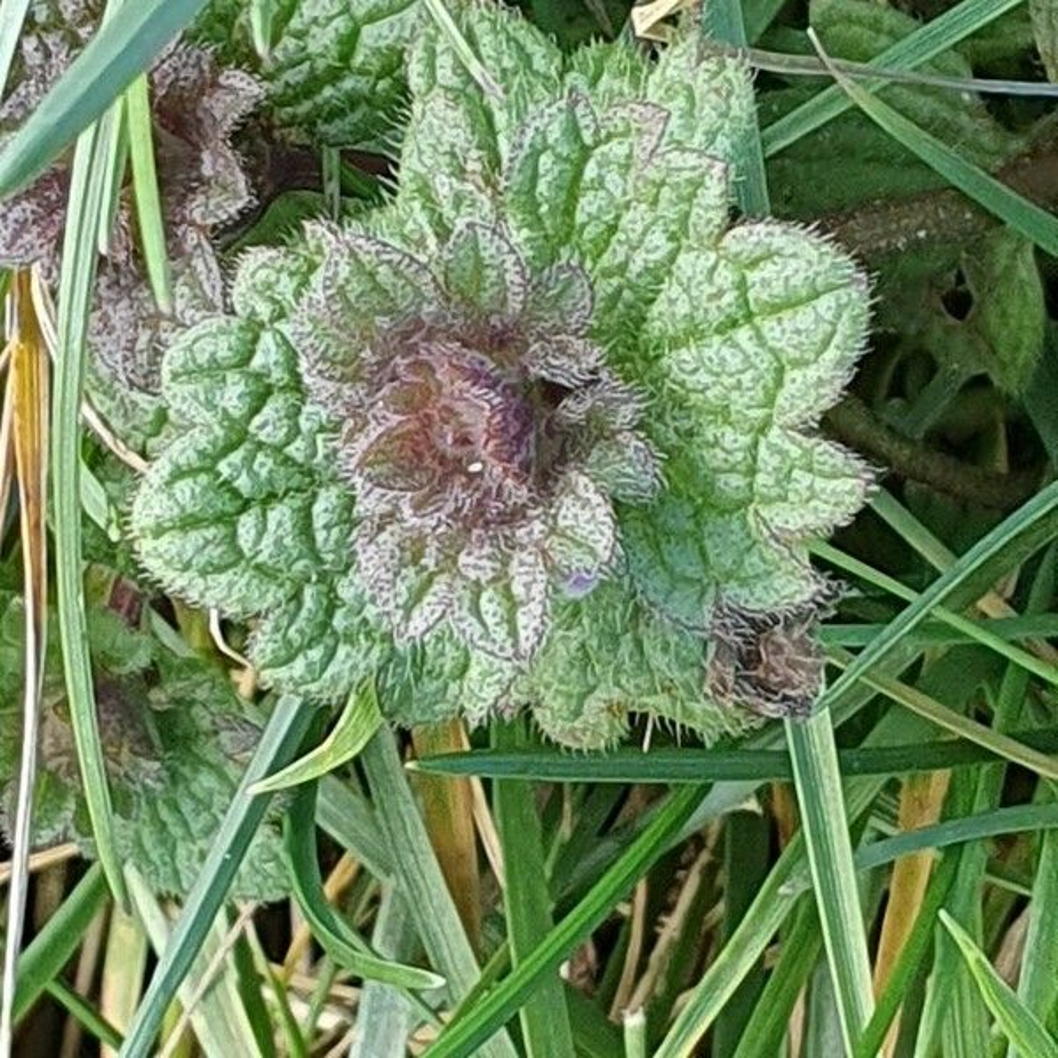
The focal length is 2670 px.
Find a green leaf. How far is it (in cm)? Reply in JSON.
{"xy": [71, 471], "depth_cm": 17.5}
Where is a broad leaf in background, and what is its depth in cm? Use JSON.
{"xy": [993, 314], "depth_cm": 21.1}
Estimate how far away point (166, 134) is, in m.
0.18
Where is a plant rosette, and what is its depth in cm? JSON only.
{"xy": [528, 409], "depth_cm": 17.0}
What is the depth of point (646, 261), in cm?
17.0
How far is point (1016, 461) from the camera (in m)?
0.24
